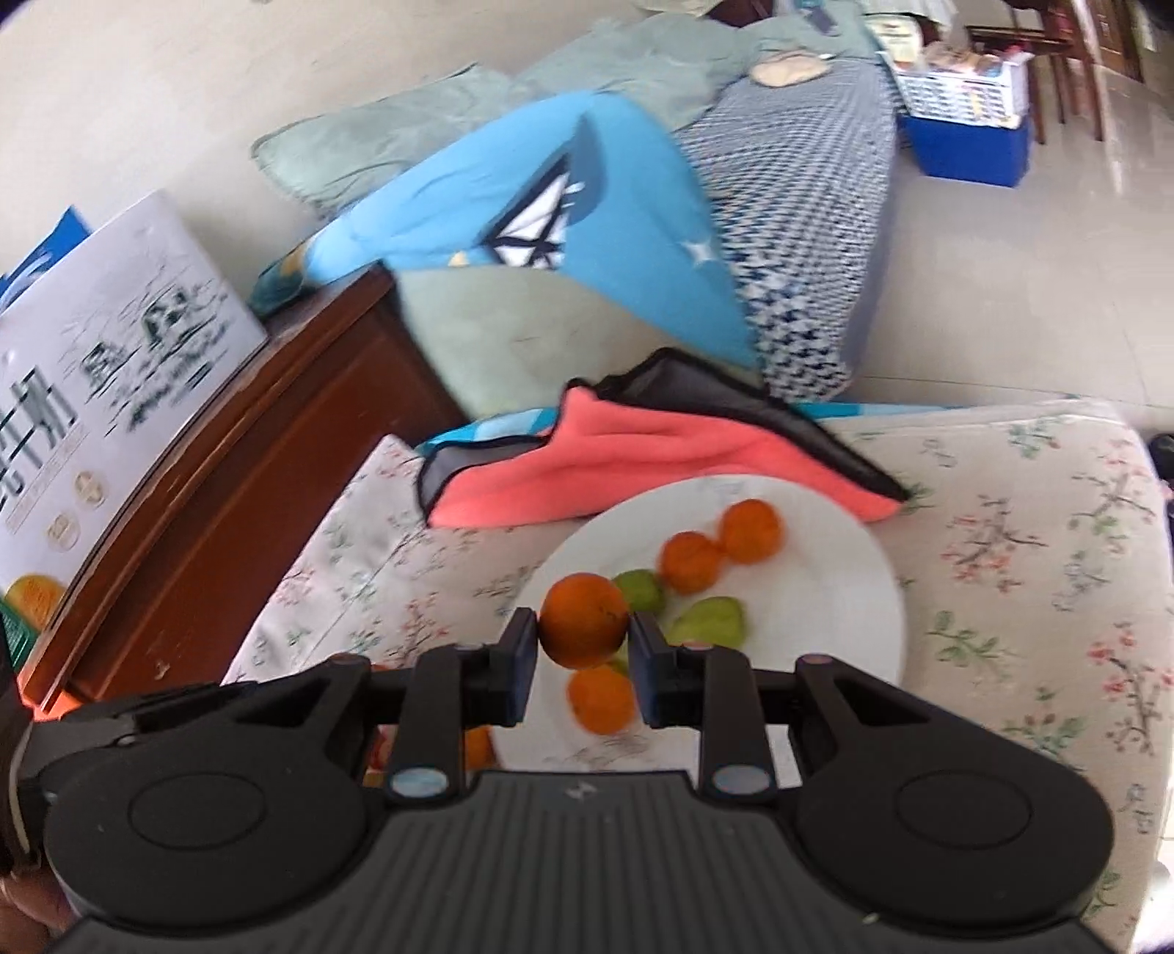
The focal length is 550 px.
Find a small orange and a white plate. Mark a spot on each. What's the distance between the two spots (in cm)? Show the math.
Small orange: pixel (752, 531), depth ≈ 25.4 cm
White plate: pixel (829, 594), depth ≈ 23.0 cm
Difference across the image ≈ 4.2 cm
Depth difference = 25.4 - 23.0 = 2.4 cm
Total distance = √(difference across the image² + depth difference²) = √(4.2² + 2.4²) = 4.8 cm
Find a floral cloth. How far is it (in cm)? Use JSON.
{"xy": [1029, 548], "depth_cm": 19.6}
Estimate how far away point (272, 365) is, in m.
0.383
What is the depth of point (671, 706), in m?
0.094
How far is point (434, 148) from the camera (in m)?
0.697
